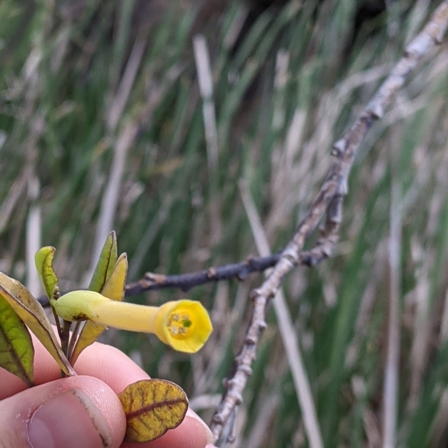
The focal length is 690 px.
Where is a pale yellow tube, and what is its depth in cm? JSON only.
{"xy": [141, 318], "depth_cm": 13.9}
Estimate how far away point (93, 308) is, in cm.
14.6
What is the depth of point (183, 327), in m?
0.140
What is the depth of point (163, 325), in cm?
13.4
